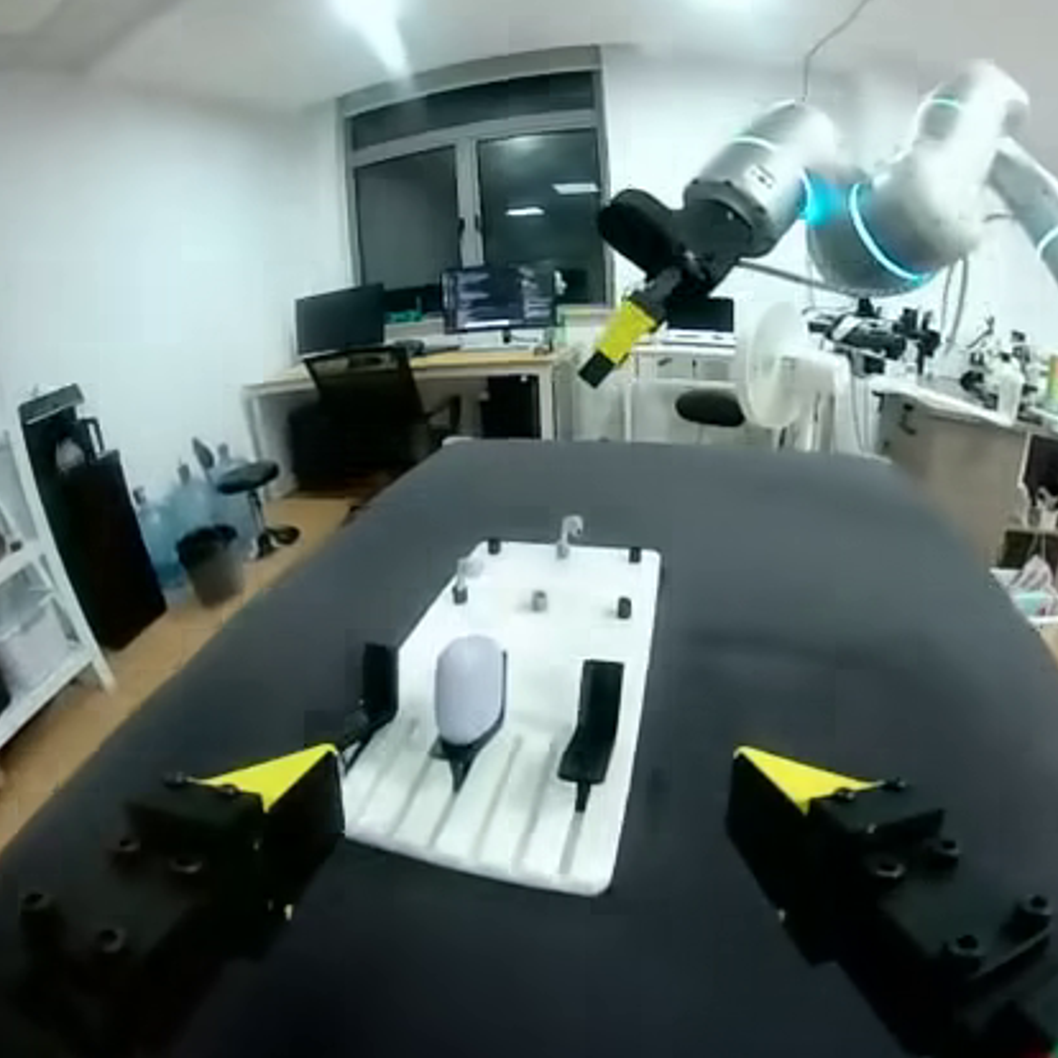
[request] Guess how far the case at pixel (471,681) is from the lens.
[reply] 24.2 centimeters.
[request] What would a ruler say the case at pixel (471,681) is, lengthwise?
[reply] 5.3 centimeters.
